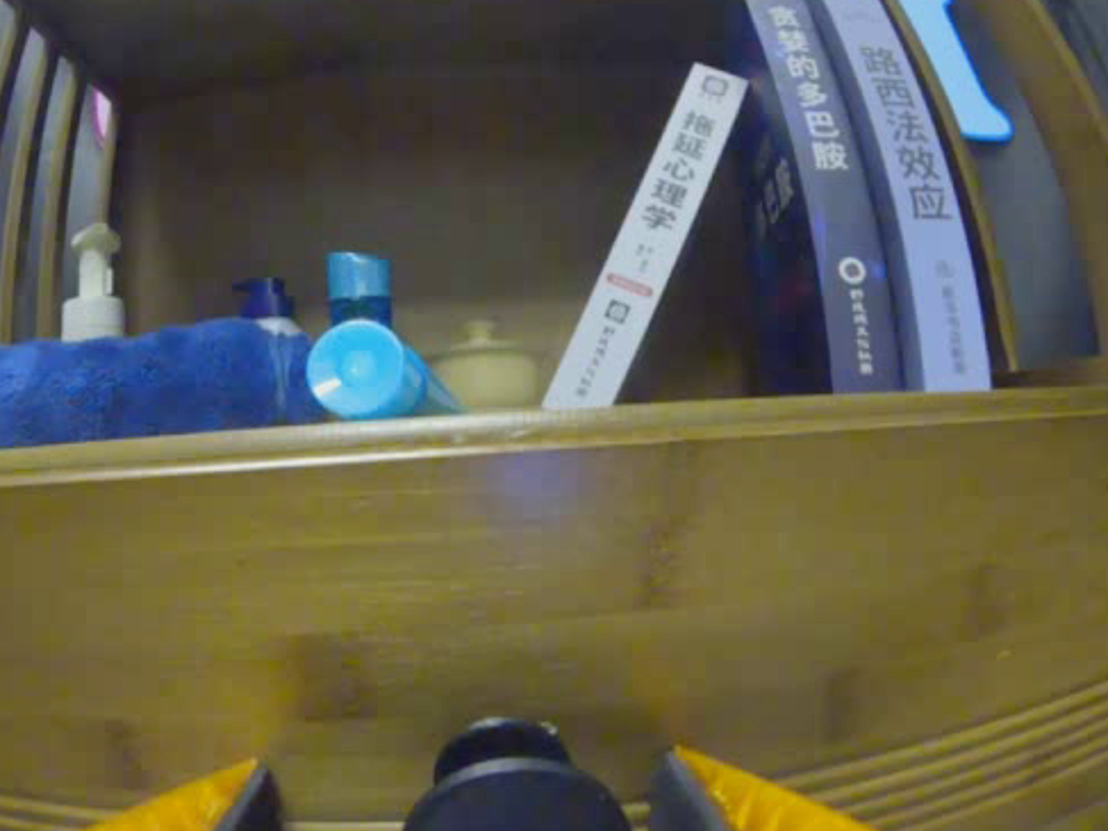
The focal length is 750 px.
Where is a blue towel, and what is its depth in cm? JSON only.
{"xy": [203, 376], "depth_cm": 30.9}
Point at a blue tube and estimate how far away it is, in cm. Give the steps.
Position in the image: (374, 383)
Edges: (308, 368), (428, 368)
Apparent size = 428 − 308 = 120 px
Actual size ≈ 3.9 cm
Distance = focal length × actual size ÷ apparent size = 750 × 3.9 ÷ 120 = 24.4 cm
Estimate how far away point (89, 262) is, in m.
0.445
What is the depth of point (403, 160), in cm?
54.0
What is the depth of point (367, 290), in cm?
45.7
